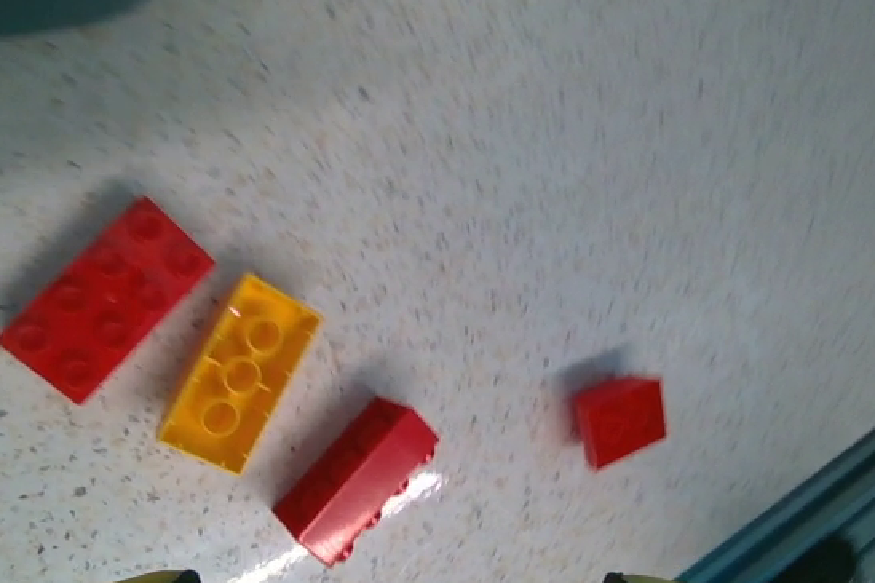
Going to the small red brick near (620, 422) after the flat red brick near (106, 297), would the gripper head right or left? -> right
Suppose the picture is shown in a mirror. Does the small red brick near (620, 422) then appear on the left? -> yes
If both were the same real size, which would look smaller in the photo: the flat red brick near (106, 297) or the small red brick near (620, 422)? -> the small red brick
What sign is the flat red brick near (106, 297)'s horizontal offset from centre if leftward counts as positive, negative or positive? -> positive
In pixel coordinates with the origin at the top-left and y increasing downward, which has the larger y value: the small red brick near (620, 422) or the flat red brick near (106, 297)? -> the small red brick
